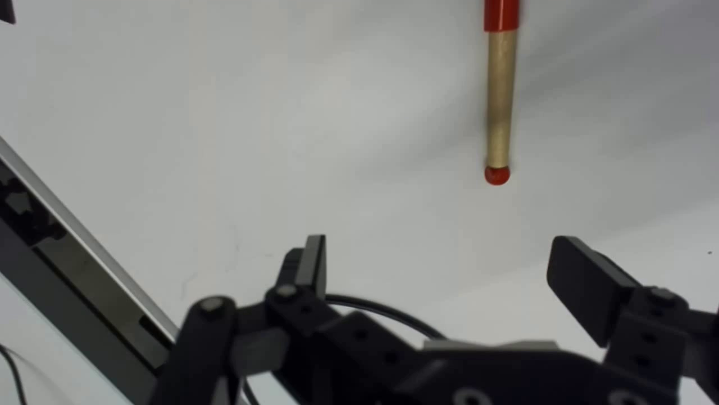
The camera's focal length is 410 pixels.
How far into the scene is the pen at <499, 95>, counting from the camera?
A) 22 centimeters
B) 38 centimeters
Answer: A
Which object lies further away from the lens, the point at <295, 39> or the point at <108, 231>?
A) the point at <108, 231>
B) the point at <295, 39>
Answer: A
Of the two, the point at <525, 264> and the point at <197, 233>, which is closest to the camera?
A) the point at <197, 233>
B) the point at <525, 264>
Answer: B
